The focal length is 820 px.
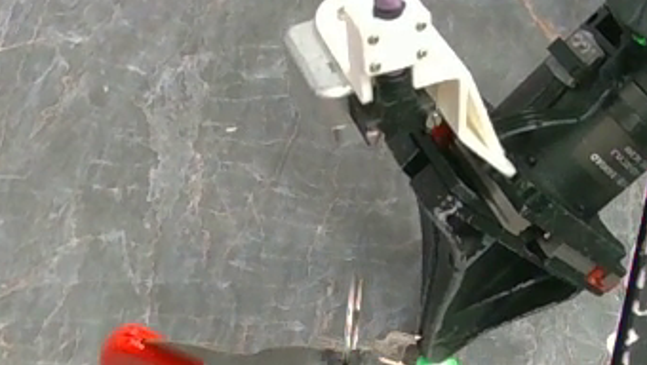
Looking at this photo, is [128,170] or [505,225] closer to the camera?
[505,225]

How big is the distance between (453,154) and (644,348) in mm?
179

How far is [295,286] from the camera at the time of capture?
1.334ft

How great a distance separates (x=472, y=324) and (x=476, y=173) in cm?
10.5

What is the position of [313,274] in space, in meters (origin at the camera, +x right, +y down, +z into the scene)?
(-0.005, 0.047, 0.410)

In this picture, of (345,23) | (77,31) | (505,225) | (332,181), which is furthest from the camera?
(77,31)

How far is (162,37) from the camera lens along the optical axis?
1.595 ft

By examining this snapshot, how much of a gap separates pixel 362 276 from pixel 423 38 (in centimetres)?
18.4

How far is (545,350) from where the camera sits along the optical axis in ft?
1.286

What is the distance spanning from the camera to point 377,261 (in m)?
0.415

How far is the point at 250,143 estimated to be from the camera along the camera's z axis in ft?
1.477

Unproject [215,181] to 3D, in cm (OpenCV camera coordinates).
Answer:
(-5.6, 0.0, 43.7)

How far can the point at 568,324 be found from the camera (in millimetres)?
400

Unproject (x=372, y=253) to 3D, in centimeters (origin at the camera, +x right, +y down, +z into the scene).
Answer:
(2.5, 3.7, 41.7)

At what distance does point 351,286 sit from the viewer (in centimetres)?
40.7

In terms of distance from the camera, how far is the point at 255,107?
1.517ft

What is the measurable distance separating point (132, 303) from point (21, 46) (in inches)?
6.88

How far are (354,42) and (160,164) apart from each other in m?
0.218

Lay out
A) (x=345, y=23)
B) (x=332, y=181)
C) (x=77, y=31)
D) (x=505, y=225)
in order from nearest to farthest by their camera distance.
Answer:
(x=345, y=23), (x=505, y=225), (x=332, y=181), (x=77, y=31)

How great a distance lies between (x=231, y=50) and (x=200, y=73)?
0.077 ft

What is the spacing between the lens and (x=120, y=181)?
435 mm

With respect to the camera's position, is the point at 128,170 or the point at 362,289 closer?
the point at 362,289

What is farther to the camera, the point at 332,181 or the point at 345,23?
the point at 332,181
